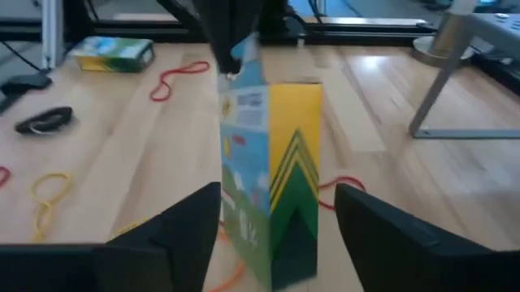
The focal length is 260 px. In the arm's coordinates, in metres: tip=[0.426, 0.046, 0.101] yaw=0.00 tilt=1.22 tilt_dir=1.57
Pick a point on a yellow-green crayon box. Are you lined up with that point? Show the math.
Yellow-green crayon box: pixel (286, 163)
Spot straight below the gripper: (283, 192)
Gap right in the picture ≈ 0.000 m
Gap up in the picture ≈ 0.005 m
Picture right, in the arm's axes = (cos(yaw), sin(yaw)) = (cos(0.00), sin(0.00)) = (1.000, 0.000)
Picture up, in the arm's axes = (-sin(yaw), cos(yaw)) = (0.000, 1.000)
Move = gap right · picture right + gap up · picture up = 0.000 · (1.000, 0.000) + 0.005 · (0.000, 1.000) = (0.000, 0.005) m
New position = tip + move = (0.426, 0.046) + (0.000, 0.005) = (0.426, 0.051) m
Length of the move = √(0.000² + 0.005²) = 0.005 m
Lined up (within 0.02 m)? 0.005 < 0.02, so yes
